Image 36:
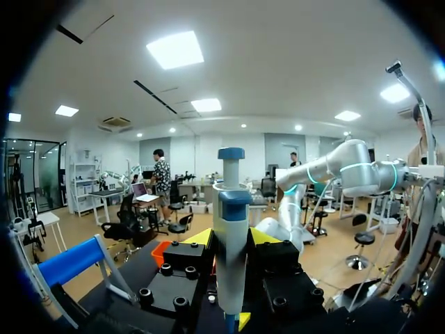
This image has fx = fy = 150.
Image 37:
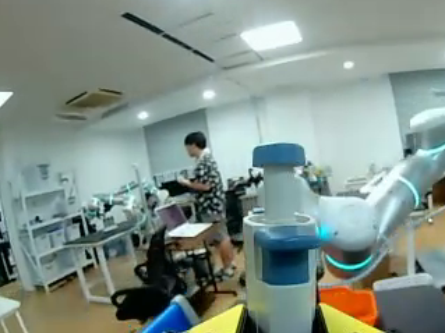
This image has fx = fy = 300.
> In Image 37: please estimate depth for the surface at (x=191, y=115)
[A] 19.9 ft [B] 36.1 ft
A
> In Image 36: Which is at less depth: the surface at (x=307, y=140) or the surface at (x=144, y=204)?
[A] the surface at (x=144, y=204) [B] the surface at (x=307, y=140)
A
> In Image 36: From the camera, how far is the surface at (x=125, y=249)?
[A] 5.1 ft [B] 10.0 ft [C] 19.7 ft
A
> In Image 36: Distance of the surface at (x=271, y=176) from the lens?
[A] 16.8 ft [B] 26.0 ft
A
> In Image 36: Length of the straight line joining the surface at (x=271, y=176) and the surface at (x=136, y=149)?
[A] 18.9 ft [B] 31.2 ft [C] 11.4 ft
A
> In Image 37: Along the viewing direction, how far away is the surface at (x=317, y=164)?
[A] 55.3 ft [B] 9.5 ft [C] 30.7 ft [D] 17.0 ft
D
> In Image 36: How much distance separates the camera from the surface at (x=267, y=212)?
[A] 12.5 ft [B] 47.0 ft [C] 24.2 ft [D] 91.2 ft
A
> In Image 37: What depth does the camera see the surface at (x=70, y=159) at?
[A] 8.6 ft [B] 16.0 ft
B
